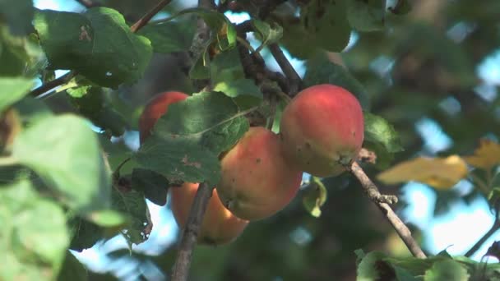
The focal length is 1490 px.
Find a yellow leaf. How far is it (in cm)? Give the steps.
Location: (428, 172)
Edges: (378, 174), (466, 169)
Apparent size = sqrt((466 - 378)**2 + (174 - 169)**2) = 88 px
Real size ~ 6.6 cm
Distance = focal length * real size / apparent size = 1490 * 6.6 / 88 = 111.8 cm
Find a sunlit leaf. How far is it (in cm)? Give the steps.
Location: (94, 44)
Edges: (34, 22), (148, 63)
Apparent size = sqrt((148 - 34)**2 + (63 - 22)**2) = 121 px
Real size ~ 6.9 cm
Distance = focal length * real size / apparent size = 1490 * 6.9 / 121 = 85.0 cm
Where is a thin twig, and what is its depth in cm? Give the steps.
Location: (386, 209)
Edges: (353, 162), (423, 258)
Apparent size = sqrt((423 - 353)**2 + (258 - 162)**2) = 119 px
Real size ~ 7.0 cm
Distance = focal length * real size / apparent size = 1490 * 7.0 / 119 = 87.6 cm
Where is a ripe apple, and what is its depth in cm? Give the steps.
Location: (322, 130)
Edges: (312, 174), (332, 85)
Apparent size = sqrt((332 - 312)**2 + (174 - 85)**2) = 91 px
Real size ~ 5.5 cm
Distance = focal length * real size / apparent size = 1490 * 5.5 / 91 = 90.1 cm
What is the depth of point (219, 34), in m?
0.909
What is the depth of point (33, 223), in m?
0.642
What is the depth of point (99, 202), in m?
0.626
